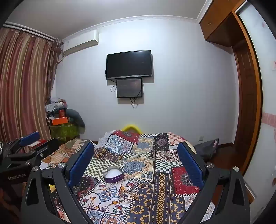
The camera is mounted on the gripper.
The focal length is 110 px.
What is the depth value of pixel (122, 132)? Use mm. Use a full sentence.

From the viewpoint of this photo, pixel (122, 132) is 1063 mm away.

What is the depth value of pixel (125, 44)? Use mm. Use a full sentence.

From the viewpoint of this photo, pixel (125, 44) is 1537 mm away.

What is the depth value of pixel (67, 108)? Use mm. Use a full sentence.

From the viewpoint of this photo, pixel (67, 108) is 1842 mm away.

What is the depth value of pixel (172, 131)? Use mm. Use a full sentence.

From the viewpoint of this photo, pixel (172, 131) is 1644 mm away.

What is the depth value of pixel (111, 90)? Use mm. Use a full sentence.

From the viewpoint of this photo, pixel (111, 90) is 1698 mm away.

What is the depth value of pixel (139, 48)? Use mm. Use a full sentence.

From the viewpoint of this photo, pixel (139, 48) is 1517 mm away.

